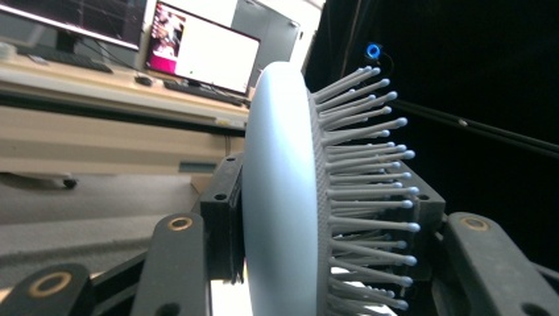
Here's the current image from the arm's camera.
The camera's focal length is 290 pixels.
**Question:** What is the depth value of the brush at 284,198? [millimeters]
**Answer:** around 71mm

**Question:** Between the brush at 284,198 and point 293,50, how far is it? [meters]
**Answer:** around 5.424m

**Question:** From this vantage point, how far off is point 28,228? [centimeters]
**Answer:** around 128.5cm

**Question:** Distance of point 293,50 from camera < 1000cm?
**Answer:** yes

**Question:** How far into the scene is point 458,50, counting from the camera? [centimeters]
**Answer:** around 113.3cm

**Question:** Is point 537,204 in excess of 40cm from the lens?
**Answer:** yes

